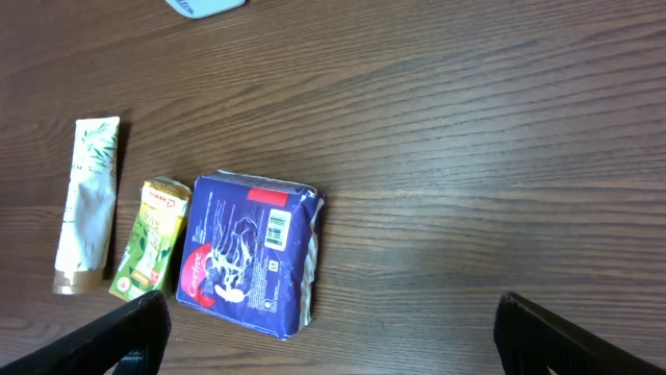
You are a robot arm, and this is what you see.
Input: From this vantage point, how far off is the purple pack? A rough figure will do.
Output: Approx. 0.29 m
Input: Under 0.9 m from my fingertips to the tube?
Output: Yes
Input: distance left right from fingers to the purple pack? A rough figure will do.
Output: Left by 0.07 m
